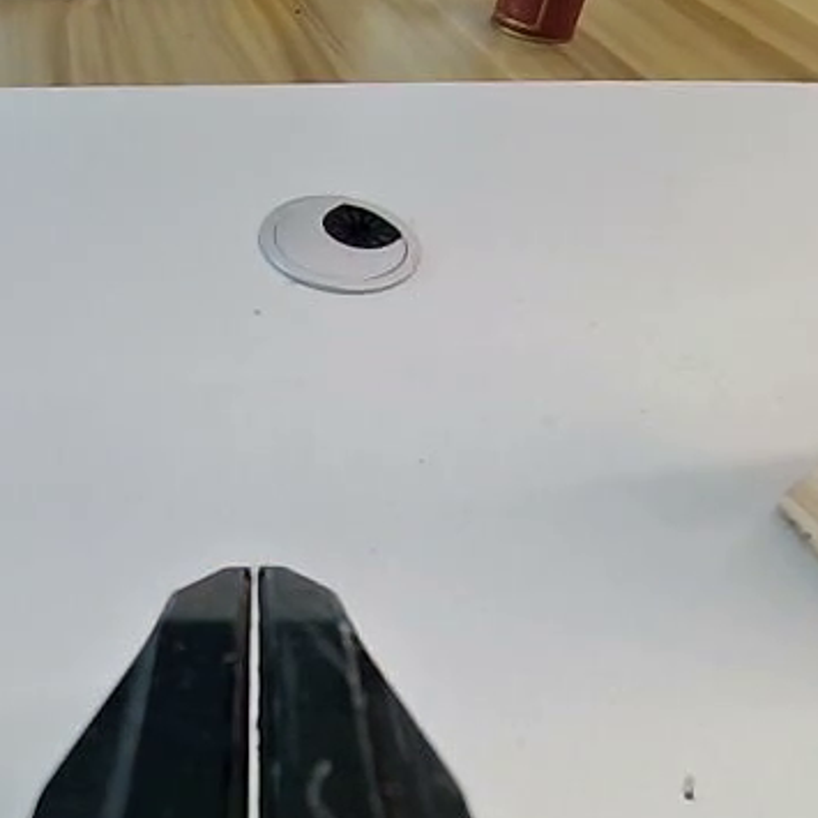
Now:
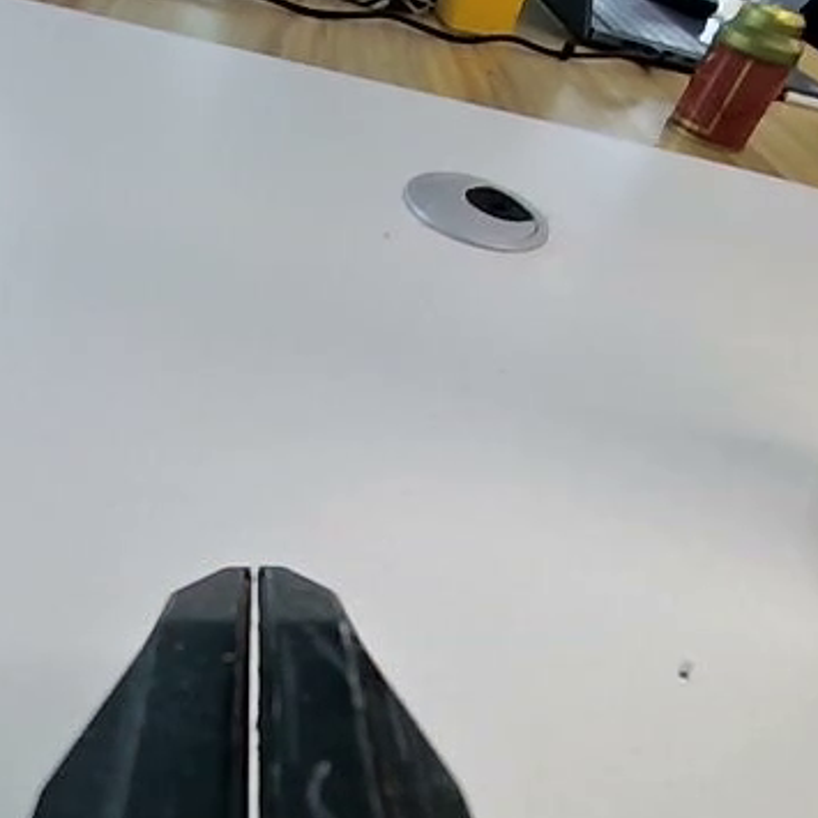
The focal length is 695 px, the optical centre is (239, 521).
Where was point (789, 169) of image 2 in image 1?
[621, 47]
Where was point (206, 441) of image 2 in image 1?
hidden
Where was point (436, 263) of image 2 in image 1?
[315, 328]
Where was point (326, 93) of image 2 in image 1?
[137, 118]
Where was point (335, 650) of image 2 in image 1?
on the gripper
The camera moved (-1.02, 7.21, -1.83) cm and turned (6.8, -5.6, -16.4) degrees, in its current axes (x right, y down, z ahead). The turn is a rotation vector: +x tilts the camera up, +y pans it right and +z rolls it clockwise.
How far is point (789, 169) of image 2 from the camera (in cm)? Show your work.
In image 1: (621, 47)
Lens distortion: small
With the camera's turn undone = (621, 47) rotated by (-6.8, 5.6, 16.4) degrees = (797, 265)
Disparity in y = 265 - 169 = 96 px
Pixels from centre = 265 - 521 = -256 px
Depth = (focal length * move down - pixels from centre * move ahead) / disparity = (695 * 7.21 - (-256) * (-1.83)) / 96 = (5010.95 - 468.48) / 96 = 4542.47 / 96 = 47.3 cm
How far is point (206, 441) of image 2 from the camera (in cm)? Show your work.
In image 1: hidden, so can't triangulate
Estimated depth ~ 17.9 cm
